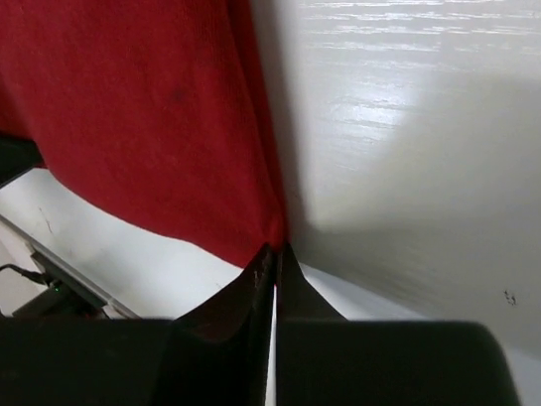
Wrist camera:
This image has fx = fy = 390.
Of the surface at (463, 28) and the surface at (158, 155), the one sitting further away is the surface at (158, 155).
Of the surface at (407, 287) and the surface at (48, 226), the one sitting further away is the surface at (48, 226).
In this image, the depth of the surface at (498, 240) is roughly 9.1 centimeters.
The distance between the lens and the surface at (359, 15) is 8.3 centimeters.
